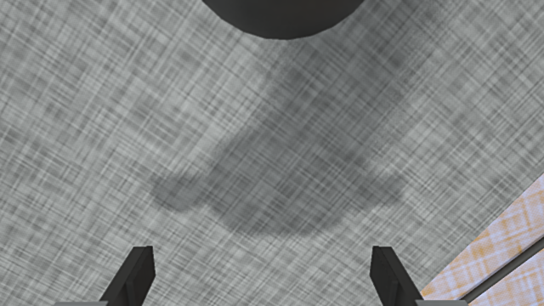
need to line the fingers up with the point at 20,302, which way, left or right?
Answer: left
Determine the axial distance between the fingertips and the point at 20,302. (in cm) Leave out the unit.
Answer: 4.0
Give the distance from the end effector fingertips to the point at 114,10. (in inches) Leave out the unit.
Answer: 4.5
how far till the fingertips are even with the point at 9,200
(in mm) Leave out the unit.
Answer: 40
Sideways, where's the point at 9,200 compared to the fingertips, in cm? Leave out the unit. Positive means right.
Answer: -12.0
